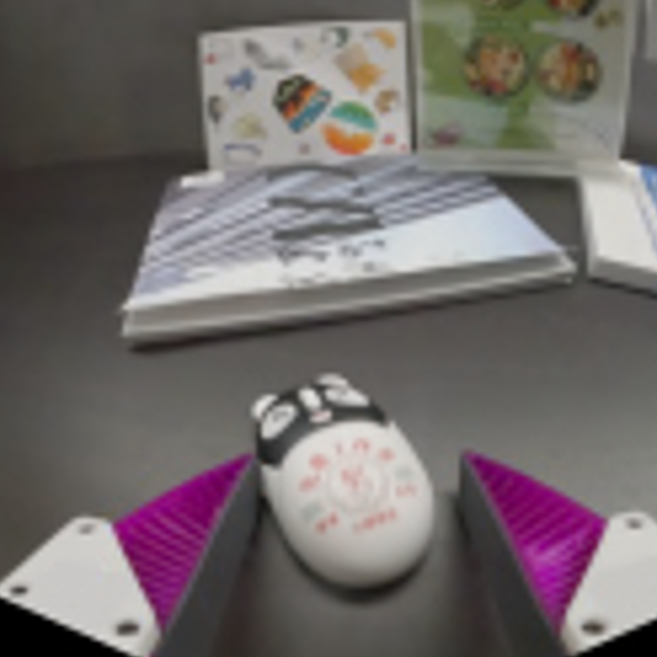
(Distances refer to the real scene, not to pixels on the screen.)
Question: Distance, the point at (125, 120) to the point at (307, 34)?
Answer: approx 10.5 inches

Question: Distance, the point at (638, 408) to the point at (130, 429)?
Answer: approx 10.8 inches

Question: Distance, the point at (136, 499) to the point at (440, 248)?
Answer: approx 9.8 inches

